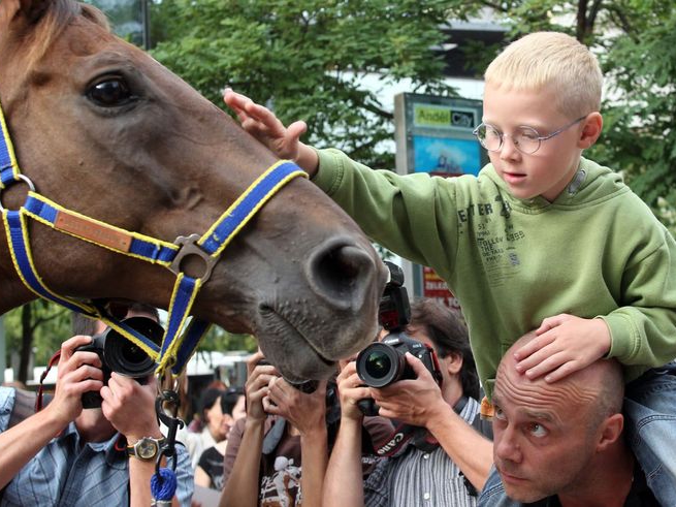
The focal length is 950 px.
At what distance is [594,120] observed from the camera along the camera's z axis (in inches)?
118

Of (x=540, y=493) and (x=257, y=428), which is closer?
(x=540, y=493)

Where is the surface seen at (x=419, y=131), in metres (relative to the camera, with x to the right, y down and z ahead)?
(0.70, -1.04, 8.07)

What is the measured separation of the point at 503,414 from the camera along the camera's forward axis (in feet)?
10.5

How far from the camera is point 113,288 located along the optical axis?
2.74m

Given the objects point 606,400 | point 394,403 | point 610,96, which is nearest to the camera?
point 606,400

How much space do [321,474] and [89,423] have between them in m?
1.04

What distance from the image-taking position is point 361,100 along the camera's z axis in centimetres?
1055

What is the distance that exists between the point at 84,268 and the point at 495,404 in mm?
1443

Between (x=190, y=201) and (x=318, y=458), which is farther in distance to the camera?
(x=318, y=458)

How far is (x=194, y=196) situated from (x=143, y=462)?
4.72 feet

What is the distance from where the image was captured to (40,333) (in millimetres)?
25152

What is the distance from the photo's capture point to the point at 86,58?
8.94 feet

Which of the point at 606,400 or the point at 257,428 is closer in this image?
the point at 606,400

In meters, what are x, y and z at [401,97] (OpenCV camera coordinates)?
(0.54, -1.32, 8.00)

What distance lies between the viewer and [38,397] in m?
4.03

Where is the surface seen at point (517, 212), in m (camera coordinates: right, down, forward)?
(0.59, -0.14, 3.09)

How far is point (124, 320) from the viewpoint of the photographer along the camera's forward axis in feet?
9.81

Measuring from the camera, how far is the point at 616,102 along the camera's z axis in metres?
10.0

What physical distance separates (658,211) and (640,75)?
1819mm

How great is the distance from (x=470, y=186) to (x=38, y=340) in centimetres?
2507

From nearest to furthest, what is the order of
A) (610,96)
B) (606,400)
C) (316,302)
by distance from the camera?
(316,302) → (606,400) → (610,96)

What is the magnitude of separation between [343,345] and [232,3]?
8.66 meters
